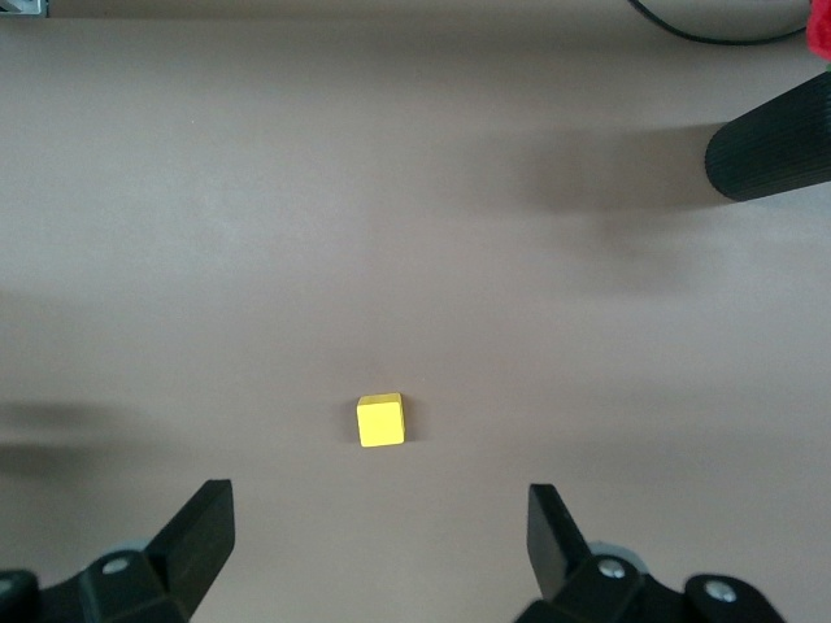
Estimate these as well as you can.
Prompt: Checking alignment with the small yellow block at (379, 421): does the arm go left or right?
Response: Left

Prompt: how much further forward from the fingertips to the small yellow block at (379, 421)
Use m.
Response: About 0.402 m

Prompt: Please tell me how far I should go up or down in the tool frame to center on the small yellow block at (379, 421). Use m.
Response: Down: 0.111 m

